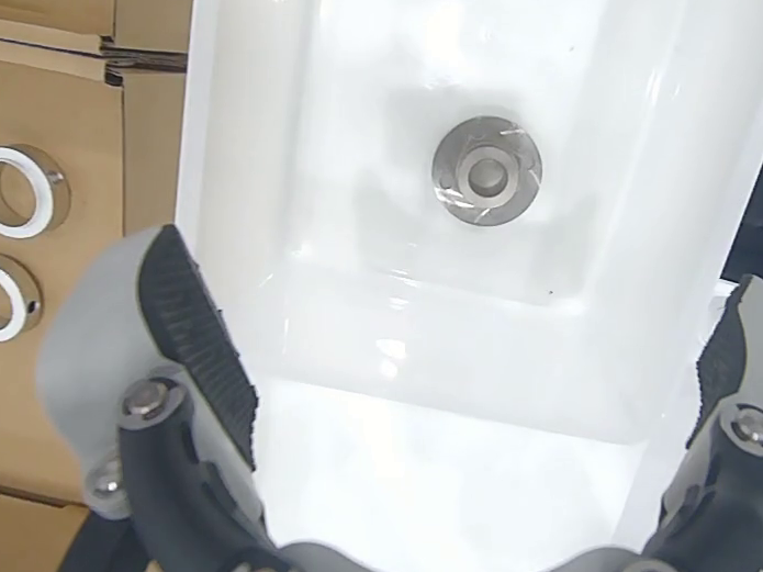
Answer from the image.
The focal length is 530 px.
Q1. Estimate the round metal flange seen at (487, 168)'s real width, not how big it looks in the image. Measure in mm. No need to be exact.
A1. 55

